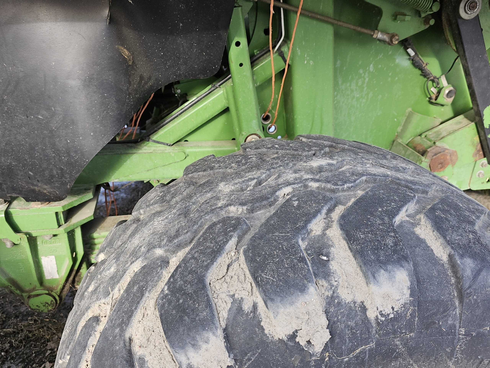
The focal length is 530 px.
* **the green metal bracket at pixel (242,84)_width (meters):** 0.07
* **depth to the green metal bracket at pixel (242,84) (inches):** 55
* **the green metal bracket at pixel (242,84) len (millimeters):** 350
